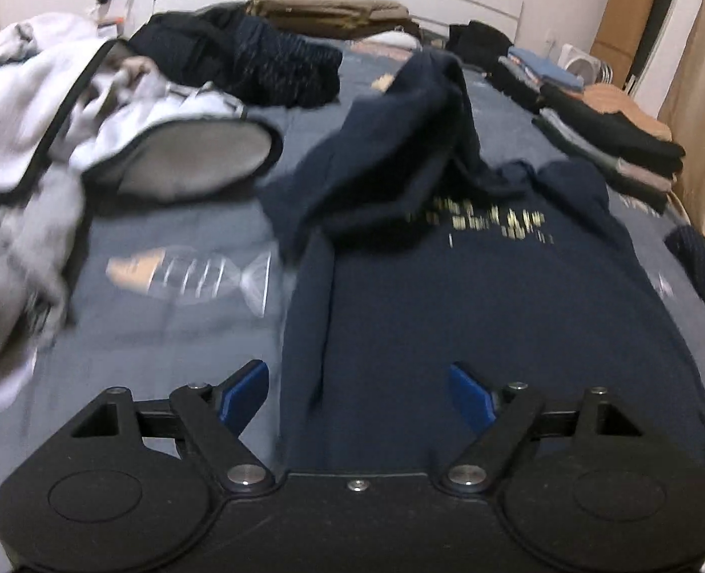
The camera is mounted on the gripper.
In this photo, does the spot at pixel (x=169, y=262) lie less than 580 millimeters from the point the shot was taken from?
Answer: Yes.
What depth does the camera see the navy sweatshirt at (x=499, y=296) at, in millimetres?
Answer: 351
For this image, is the camera closer to the spot at pixel (x=35, y=301) or not, when compared with the navy shirt at (x=474, y=316)?
Answer: Yes.
How much more depth does the spot at pixel (x=490, y=149) have than the spot at pixel (x=628, y=369), in millimetres?
Answer: 407
I'd like the distance from the camera to the spot at pixel (x=179, y=309). I need it in millimetres.
Answer: 276
Is the spot at pixel (x=137, y=542) more in the foreground than the spot at pixel (x=75, y=214)?
Answer: Yes.
Could you work out the distance between the navy sweatshirt at (x=499, y=296) and the navy shirt at (x=474, y=316), in millimetres?
Answer: 47
